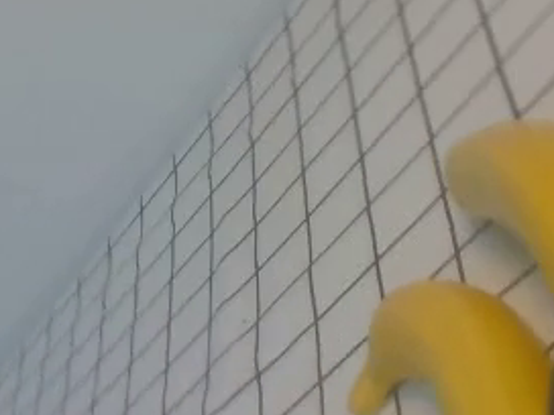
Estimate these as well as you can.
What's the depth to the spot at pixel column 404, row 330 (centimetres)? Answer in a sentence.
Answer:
The z-distance from the camera to the spot at pixel column 404, row 330 is 48.6 cm.
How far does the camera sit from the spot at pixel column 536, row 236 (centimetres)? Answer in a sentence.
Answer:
The z-distance from the camera to the spot at pixel column 536, row 236 is 41.3 cm.
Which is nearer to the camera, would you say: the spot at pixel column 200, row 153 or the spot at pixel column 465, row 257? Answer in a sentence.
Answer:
Checking the spot at pixel column 200, row 153 against the spot at pixel column 465, row 257, the one with less depth is the spot at pixel column 465, row 257.
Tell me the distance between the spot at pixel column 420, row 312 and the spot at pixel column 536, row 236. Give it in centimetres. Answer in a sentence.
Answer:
The estimated distance from the spot at pixel column 536, row 236 to the spot at pixel column 420, row 312 is 7.8 cm.
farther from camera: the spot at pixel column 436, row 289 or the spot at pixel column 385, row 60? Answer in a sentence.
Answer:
Comparing how far the spot at pixel column 436, row 289 and the spot at pixel column 385, row 60 are from the camera, the farther is the spot at pixel column 385, row 60.
